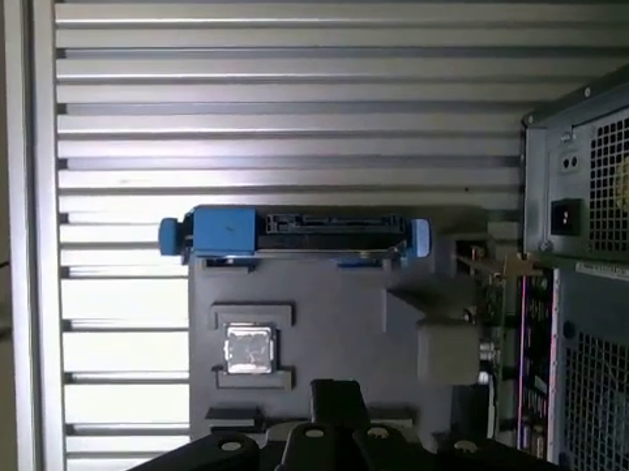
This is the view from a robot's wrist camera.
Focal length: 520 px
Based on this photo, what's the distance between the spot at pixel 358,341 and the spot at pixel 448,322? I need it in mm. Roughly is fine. 140 mm
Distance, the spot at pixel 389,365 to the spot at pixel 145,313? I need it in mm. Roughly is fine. 183 mm
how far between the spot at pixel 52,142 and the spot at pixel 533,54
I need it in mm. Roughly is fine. 356 mm
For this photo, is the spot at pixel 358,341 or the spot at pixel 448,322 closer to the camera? The spot at pixel 448,322
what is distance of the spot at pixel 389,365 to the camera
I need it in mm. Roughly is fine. 373 mm
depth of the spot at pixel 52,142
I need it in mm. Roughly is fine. 370 mm
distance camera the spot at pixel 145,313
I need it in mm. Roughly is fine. 374 mm
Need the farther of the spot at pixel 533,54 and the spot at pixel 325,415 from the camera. The spot at pixel 533,54
